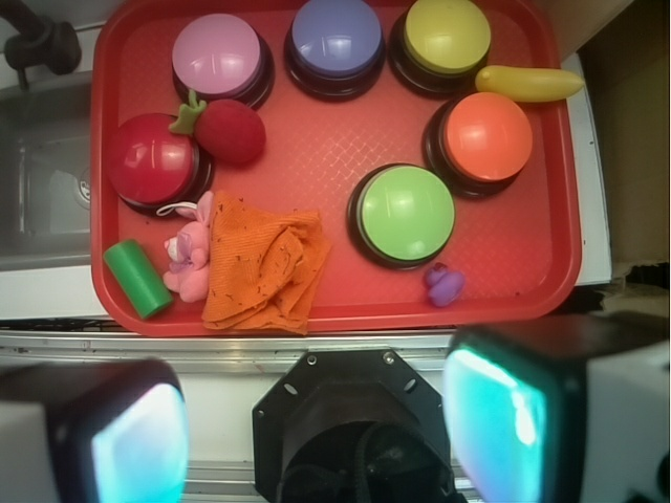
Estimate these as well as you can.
Euclidean the crumpled orange woven cloth at (262, 262)–the orange button at (488, 136)	20.4 cm
true width of the crumpled orange woven cloth	8.8 cm
depth reading for the red tray	29.5 cm
